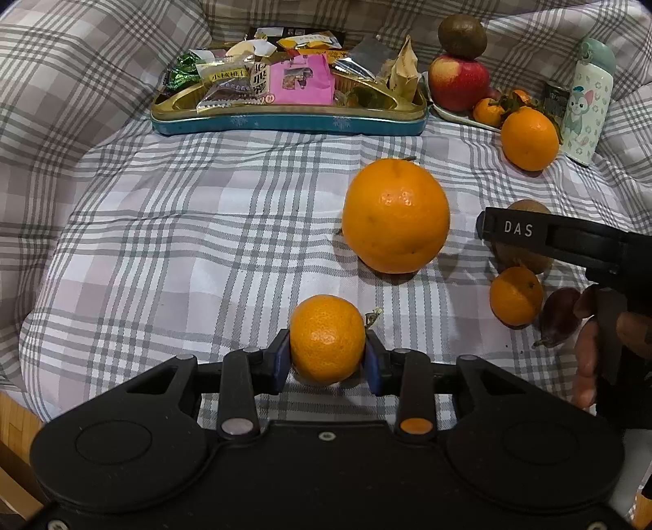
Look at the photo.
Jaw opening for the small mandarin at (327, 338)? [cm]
It measures about 3.3cm.
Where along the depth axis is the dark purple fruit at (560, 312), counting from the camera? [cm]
I'd estimate 16.2cm.
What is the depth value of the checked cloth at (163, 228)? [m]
Somewhere near 0.205m.
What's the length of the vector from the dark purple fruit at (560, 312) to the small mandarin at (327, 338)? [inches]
Close to 6.5in.
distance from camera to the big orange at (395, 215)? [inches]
The big orange at (395, 215) sits about 6.1in away.
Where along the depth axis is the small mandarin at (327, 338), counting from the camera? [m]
Somewhere near 0.124m.
